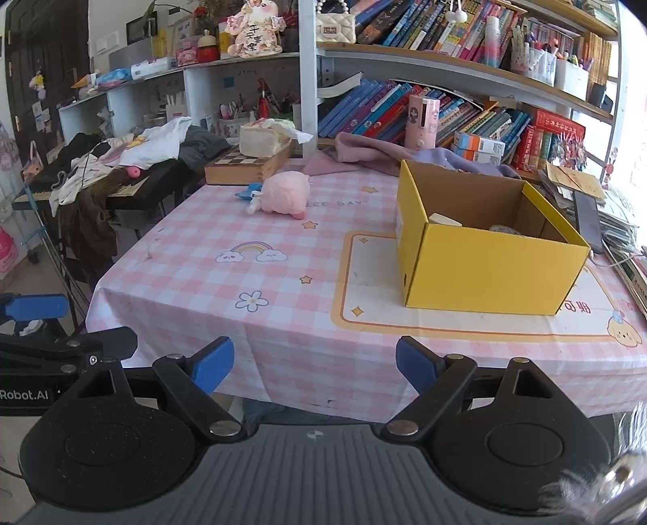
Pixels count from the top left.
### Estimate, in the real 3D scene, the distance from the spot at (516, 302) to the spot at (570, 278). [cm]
8.8 cm

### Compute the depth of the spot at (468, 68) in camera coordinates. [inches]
23.5 in

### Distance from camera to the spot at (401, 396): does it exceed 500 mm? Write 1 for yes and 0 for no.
0

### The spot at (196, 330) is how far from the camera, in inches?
14.6 in

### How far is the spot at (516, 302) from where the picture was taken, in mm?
324 mm

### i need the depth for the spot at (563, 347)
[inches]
11.2 in

